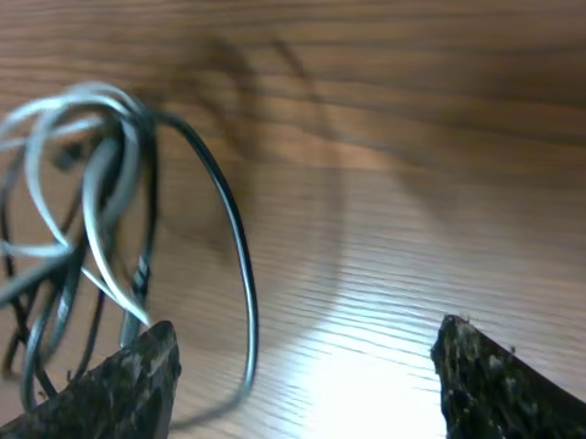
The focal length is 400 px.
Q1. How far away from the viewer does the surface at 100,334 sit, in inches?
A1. Around 10.5 inches

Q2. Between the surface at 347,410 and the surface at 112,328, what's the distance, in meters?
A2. Around 0.161 meters

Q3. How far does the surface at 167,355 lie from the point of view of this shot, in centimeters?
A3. Around 9.0 centimeters

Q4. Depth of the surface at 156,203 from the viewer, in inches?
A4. Around 9.6 inches

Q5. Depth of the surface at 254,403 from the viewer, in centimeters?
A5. Around 21.8 centimeters

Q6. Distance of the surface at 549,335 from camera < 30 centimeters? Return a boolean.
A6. True

